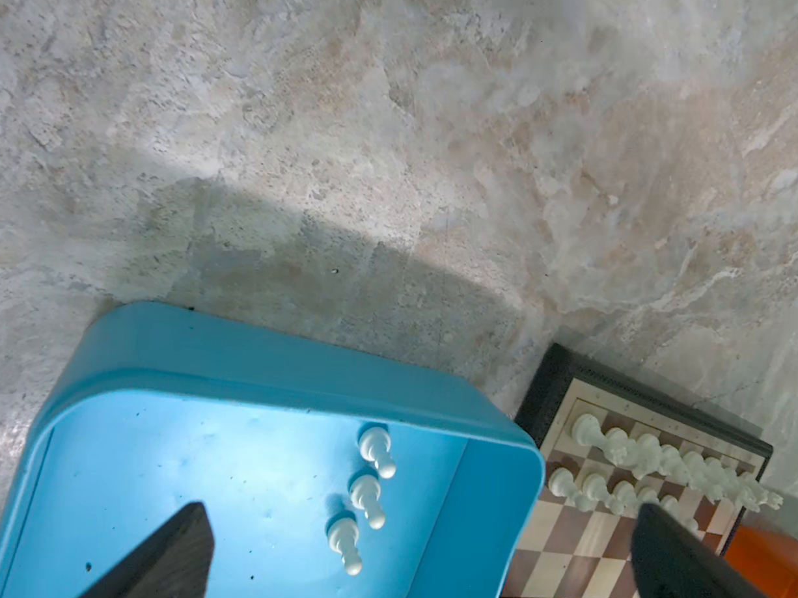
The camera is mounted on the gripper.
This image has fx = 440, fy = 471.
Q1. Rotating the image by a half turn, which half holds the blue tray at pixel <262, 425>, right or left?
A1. right

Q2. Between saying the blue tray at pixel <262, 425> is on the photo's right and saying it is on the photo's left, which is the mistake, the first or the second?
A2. the first

